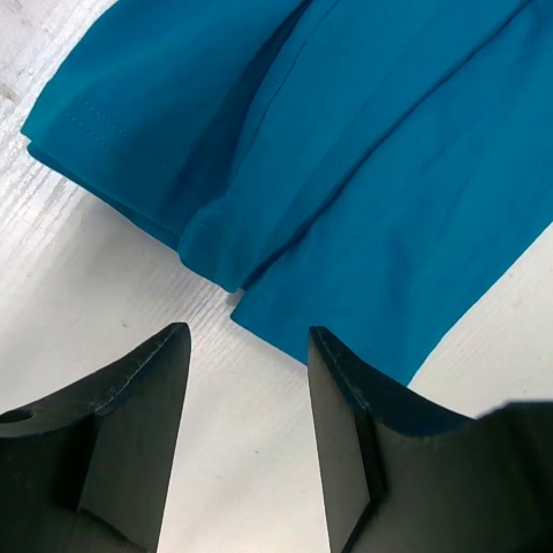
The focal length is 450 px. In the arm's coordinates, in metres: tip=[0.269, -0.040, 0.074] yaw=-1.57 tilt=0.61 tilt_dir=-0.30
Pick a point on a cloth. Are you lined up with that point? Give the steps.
Cloth: at (350, 161)
Going straight down, the gripper lands at: (233, 297)
Error right in the image ≈ 0.054 m
Error up in the image ≈ 0.053 m
Image right, in the arm's axes = (cos(yaw), sin(yaw)) = (cos(-1.57), sin(-1.57)) = (0.001, -1.000)
Image up, in the arm's axes = (-sin(yaw), cos(yaw)) = (1.000, 0.001)
Move = error right × image right + error up × image up = 0.054 × (0.001, -1.000) + 0.053 × (1.000, 0.001) = (0.053, -0.054) m
Target = tip + move = (0.269, -0.040) + (0.053, -0.054) = (0.322, -0.094) m
Distance to move = √(0.053² + (-0.054)²) = 0.076 m
Lined up (within 0.02 m)? 0.076 ≥ 0.02, so no
